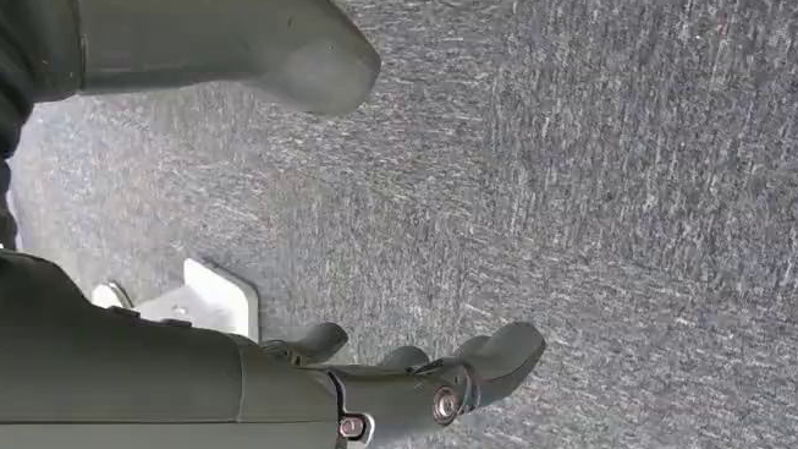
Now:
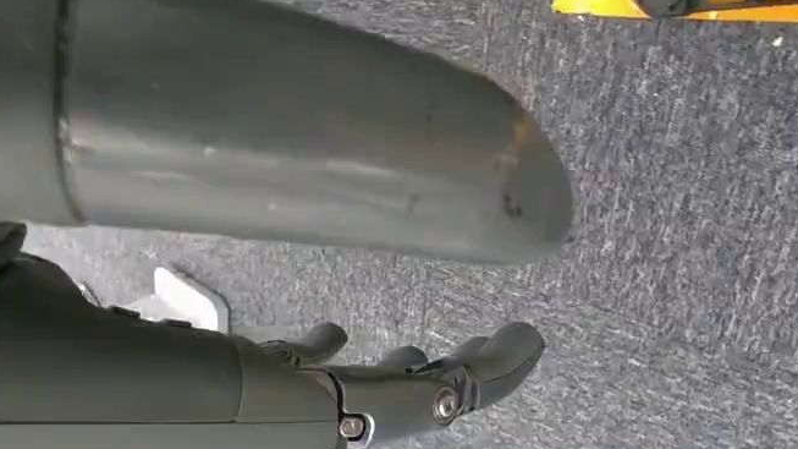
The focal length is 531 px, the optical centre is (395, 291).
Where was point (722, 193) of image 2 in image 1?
[774, 135]
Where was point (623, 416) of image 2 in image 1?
[672, 378]
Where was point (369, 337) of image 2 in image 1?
[402, 314]
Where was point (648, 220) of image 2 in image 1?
[693, 171]
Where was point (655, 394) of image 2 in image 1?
[706, 353]
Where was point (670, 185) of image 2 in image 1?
[716, 131]
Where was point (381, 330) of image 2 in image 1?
[415, 307]
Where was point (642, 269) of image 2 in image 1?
[688, 223]
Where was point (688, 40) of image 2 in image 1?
out of view
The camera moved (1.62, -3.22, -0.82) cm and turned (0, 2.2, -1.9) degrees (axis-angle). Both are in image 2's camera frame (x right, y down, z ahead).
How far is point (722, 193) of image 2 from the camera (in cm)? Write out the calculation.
Match in image 1: (774, 135)
Lens distortion: small
With the camera's turn undone = (774, 135) rotated by (0, -2.2, 1.9) degrees = (749, 151)
Parallax in y = 151 - 193 = -42 px
Pixels from centre = 151 - 291 = -140 px
Depth = (focal length × move down - pixels from centre × move ahead) / parallax = (531 × (-3.22) - (-140) × (-0.82)) / (-42) = (-1709.82 - 114.8) / (-42) = -1824.62 / (-42) = 43.4 cm
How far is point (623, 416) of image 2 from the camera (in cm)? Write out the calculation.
Match in image 1: (672, 378)
Lens distortion: small
With the camera's turn undone = (672, 378) rotated by (0, -2.2, 1.9) degrees = (644, 385)
Parallax in y = 385 - 416 = -31 px
Pixels from centre = 385 - 291 = 94 px
Depth = (focal length × move down - pixels from centre × move ahead) / parallax = (531 × (-3.22) - 94 × (-0.82)) / (-31) = (-1709.82 - (-77.08)) / (-31) = -1632.74 / (-31) = 52.7 cm
